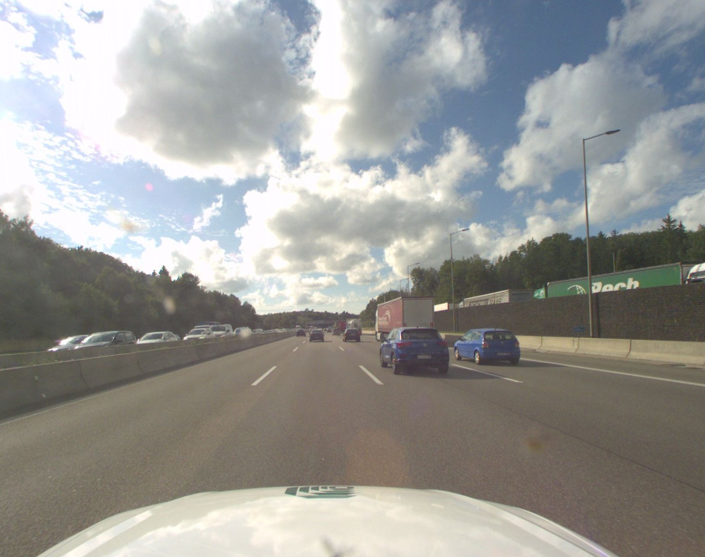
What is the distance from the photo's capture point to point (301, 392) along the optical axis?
9889 mm

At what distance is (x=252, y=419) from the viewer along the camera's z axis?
6.82 m

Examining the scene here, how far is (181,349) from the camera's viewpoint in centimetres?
1833

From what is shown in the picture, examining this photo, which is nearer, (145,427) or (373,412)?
(145,427)

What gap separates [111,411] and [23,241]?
80.4 m

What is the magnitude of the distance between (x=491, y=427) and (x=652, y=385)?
6796mm

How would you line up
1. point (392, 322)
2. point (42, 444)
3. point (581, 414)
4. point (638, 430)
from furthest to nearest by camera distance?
point (392, 322) > point (581, 414) > point (638, 430) > point (42, 444)

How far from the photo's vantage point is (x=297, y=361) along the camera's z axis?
19.7 m

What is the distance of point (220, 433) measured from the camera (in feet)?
19.5

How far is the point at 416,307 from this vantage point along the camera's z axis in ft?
108

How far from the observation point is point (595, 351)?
20.7m

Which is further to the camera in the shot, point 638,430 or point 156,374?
point 156,374

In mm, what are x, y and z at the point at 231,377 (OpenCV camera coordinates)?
(-3988, 3169, 13097)

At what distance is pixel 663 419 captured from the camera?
695 cm

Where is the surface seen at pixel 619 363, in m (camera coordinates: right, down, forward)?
(9.90, 3.24, 16.66)

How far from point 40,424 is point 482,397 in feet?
27.2

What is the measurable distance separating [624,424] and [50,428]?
891cm

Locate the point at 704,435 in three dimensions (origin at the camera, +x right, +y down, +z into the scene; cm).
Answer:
(468, 210, 595)

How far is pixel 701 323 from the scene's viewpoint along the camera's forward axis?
20.3 m

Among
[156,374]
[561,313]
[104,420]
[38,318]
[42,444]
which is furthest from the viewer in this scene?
[38,318]

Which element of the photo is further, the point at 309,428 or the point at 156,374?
the point at 156,374

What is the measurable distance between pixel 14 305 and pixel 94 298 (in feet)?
39.7

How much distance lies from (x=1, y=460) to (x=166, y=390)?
18.6ft
